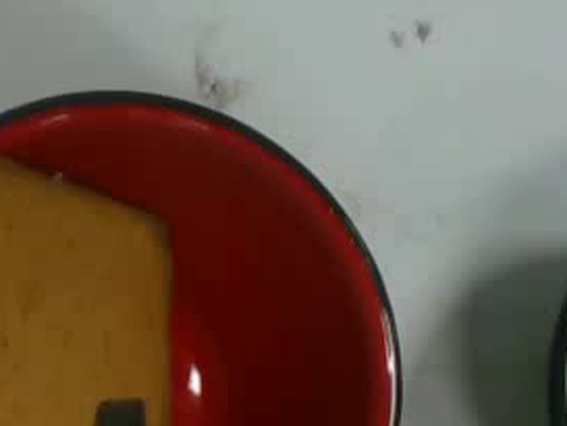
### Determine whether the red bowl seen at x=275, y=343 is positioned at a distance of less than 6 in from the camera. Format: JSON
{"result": false}

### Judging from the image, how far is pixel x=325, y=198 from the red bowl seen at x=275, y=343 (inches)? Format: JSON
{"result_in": 2.0}

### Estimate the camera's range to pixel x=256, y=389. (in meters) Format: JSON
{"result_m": 0.380}

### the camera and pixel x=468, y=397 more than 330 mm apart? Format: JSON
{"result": true}

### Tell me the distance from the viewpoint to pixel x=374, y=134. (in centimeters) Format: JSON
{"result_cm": 43.2}

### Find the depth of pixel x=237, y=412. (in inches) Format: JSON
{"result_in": 15.1}

